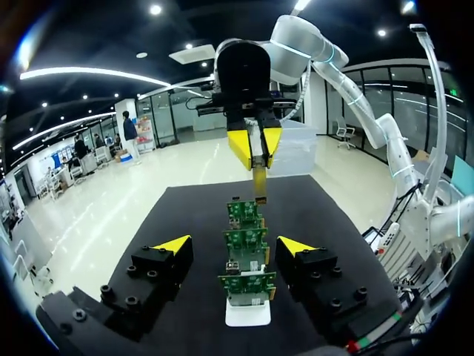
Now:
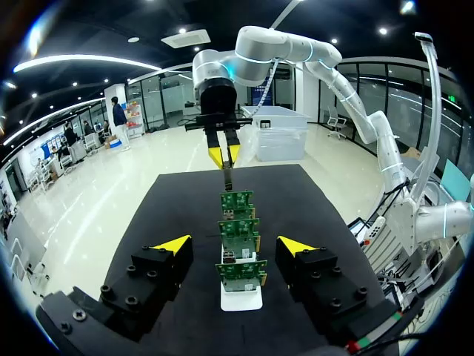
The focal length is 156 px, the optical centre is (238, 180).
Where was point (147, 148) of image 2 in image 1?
[158, 163]
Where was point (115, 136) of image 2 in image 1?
[125, 150]
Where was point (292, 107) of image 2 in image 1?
[300, 119]
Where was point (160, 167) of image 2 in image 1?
[170, 182]
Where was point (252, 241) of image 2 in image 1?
[260, 253]
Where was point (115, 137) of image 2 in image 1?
[125, 151]
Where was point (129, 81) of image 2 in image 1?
[139, 96]
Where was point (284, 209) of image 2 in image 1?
[295, 219]
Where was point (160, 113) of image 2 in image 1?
[170, 129]
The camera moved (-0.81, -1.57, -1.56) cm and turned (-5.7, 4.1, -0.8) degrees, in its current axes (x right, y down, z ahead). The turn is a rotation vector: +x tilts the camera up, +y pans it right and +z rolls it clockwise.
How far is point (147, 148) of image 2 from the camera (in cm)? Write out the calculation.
Same point in image 1: (158, 163)
Lens distortion: too large to triangulate
Estimated depth ~ 366.8 cm
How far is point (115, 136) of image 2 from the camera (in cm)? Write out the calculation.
Same point in image 1: (125, 150)
Lens distortion: too large to triangulate
Estimated depth ~ 436.7 cm
